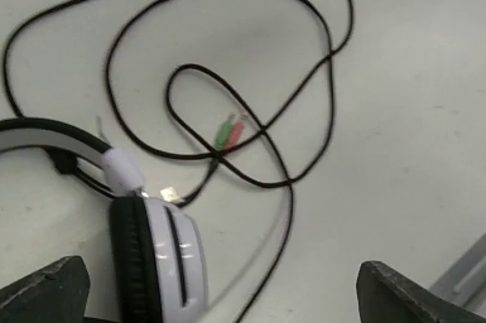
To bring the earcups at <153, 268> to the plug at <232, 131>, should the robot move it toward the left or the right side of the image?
Right

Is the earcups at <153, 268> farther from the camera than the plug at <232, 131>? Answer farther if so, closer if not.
Closer

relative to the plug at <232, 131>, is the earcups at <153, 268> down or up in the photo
Down

